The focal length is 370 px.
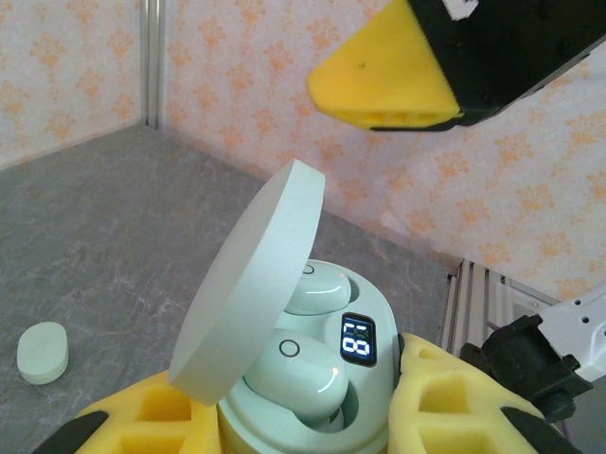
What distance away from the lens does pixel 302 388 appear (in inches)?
2.65

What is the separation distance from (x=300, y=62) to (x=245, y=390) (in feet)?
2.162

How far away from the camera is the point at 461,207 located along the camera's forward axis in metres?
0.660

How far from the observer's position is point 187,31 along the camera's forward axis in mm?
711

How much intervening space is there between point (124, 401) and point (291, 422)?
0.030 metres

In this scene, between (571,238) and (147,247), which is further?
(571,238)

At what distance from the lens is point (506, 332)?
0.383 m

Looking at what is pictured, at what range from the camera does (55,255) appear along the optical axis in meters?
0.477

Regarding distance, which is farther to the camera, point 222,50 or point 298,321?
point 222,50

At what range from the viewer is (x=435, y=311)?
0.572 meters

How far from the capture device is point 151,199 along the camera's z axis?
613 millimetres

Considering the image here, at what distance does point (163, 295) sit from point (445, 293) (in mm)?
441

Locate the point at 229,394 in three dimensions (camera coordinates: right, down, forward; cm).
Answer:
(-1.3, 3.1, 6.8)

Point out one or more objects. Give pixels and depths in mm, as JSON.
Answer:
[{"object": "charging case", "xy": [383, 388], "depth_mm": 74}, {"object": "small dark display", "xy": [360, 339], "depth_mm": 84}]

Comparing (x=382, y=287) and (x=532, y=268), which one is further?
(x=532, y=268)

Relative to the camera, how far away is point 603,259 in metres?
0.603

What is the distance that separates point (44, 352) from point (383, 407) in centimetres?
39.6

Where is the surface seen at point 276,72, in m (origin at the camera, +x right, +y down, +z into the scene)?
(-0.039, -0.285, 0.679)
